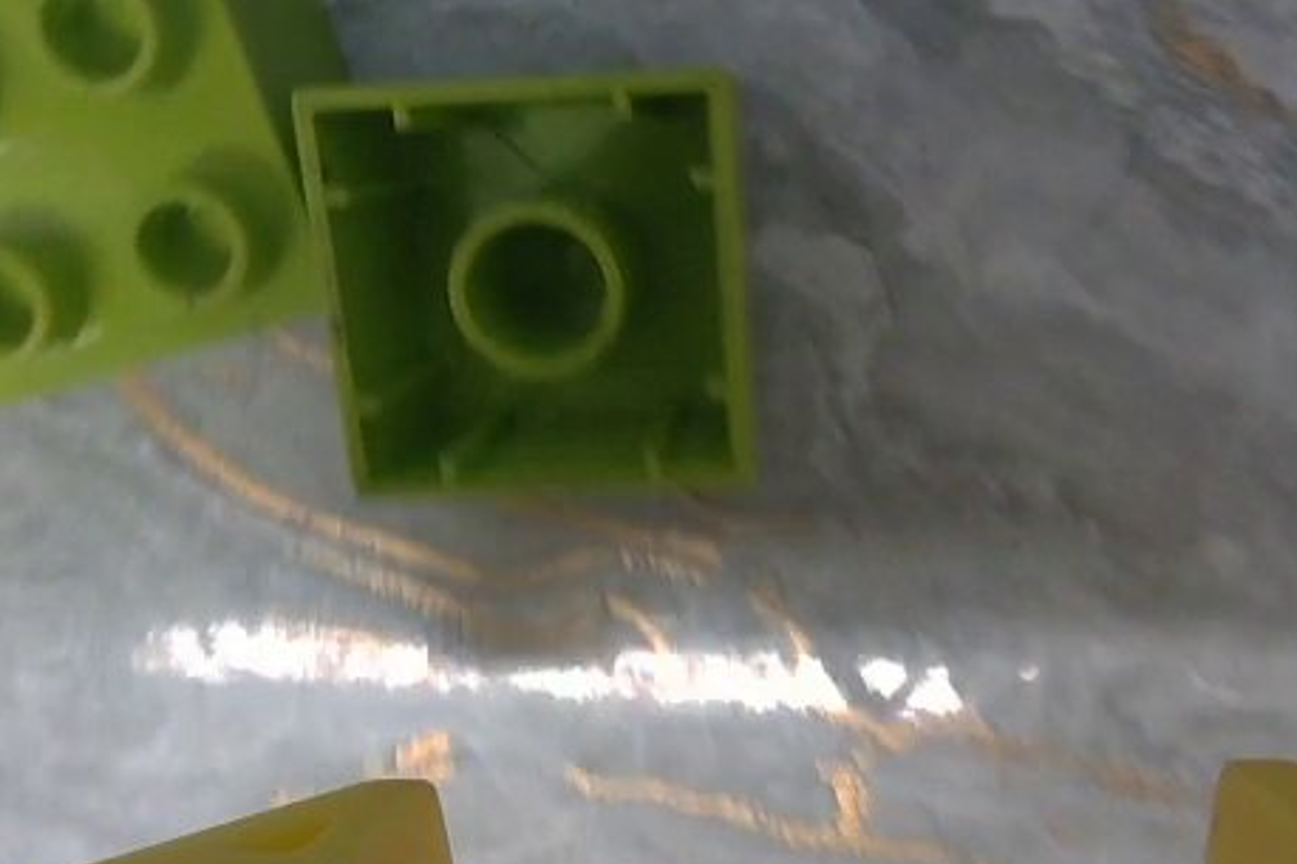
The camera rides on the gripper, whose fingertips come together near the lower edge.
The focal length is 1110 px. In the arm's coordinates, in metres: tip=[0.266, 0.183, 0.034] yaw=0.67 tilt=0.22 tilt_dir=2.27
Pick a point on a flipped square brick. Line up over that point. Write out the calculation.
Flipped square brick: at (530, 284)
Where the gripper would land: (828, 688)
Offset right in the picture ≈ -0.026 m
Offset up in the picture ≈ 0.045 m
Picture right, in the arm's axes = (cos(yaw), sin(yaw)) = (cos(0.67), sin(0.67)) = (0.784, 0.621)
Picture up, in the arm's axes = (-sin(yaw), cos(yaw)) = (-0.621, 0.784)
Move = offset right * picture right + offset up * picture up = -0.026 * (0.784, 0.621) + 0.045 * (-0.621, 0.784) = (-0.048, 0.019) m
New position = tip + move = (0.266, 0.183) + (-0.048, 0.019) = (0.218, 0.202) m
Length of the move = sqrt((-0.048)^2 + 0.019^2) = 0.052 m
Lined up already (within 0.02 m)? 0.052 >= 0.02, so no
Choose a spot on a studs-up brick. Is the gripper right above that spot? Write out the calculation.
Studs-up brick: at (77, 151)
Where the gripper would land: (828, 688)
Offset right in the picture ≈ -0.056 m
Offset up in the picture ≈ 0.058 m
Picture right, in the arm's axes = (cos(yaw), sin(yaw)) = (cos(0.67), sin(0.67)) = (0.784, 0.621)
Picture up, in the arm's axes = (-sin(yaw), cos(yaw)) = (-0.621, 0.784)
Move = offset right * picture right + offset up * picture up = -0.056 * (0.784, 0.621) + 0.058 * (-0.621, 0.784) = (-0.080, 0.011) m
New position = tip + move = (0.266, 0.183) + (-0.080, 0.011) = (0.186, 0.194) m
Length of the move = sqrt((-0.080)^2 + 0.011^2) = 0.081 m
Lined up (within 0.02 m)? 0.081 >= 0.02, so no
